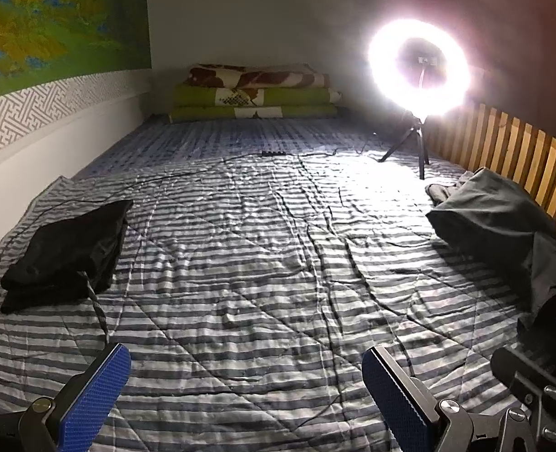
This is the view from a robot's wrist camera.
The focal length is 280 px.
The tripod at 418,75 — depth? Use centimetres.
=> 61.9
Estimate the camera's range to the spot at pixel 128,302. Use centimetres.
=> 32.3
How far back from the lens is the striped quilt at 245,280? Use centimetres.
=> 36.0
How far does the spot at pixel 83,252 lie from the point of view of this shot? Use centimetres.
=> 34.5
Check whether the distance from the camera to the spot at pixel 250,307 exceeds 20 cm. Answer yes or no.
=> Yes
Of the spot at pixel 449,119 and the spot at pixel 395,383, which sits deeper in the scene?
=> spot at pixel 449,119
Quick one: how much further out is the spot at pixel 146,344 than the spot at pixel 170,408? Use centimetres.
=> 6.1
